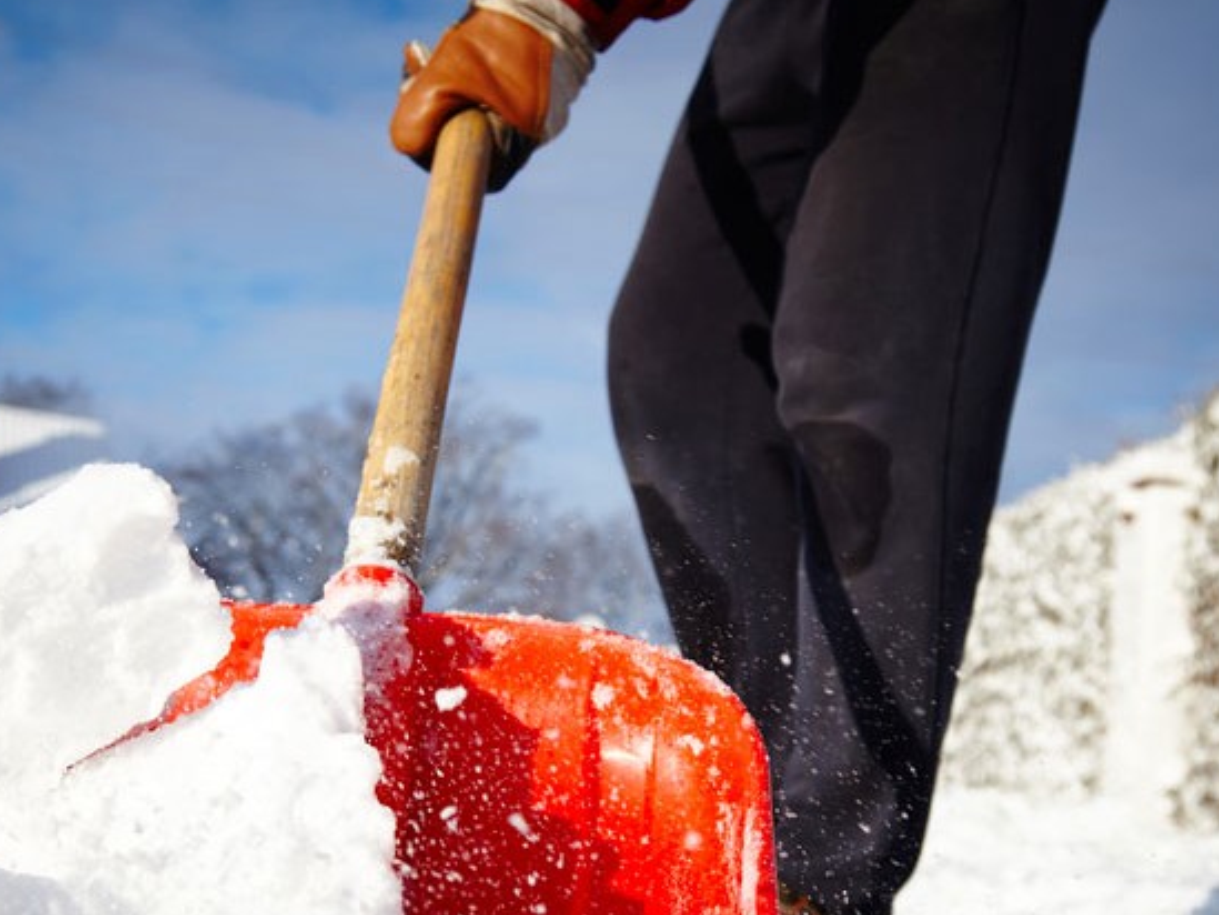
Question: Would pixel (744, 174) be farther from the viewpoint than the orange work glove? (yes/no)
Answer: yes

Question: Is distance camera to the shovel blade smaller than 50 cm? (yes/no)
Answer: no

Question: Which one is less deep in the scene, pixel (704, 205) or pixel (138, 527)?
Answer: pixel (138, 527)

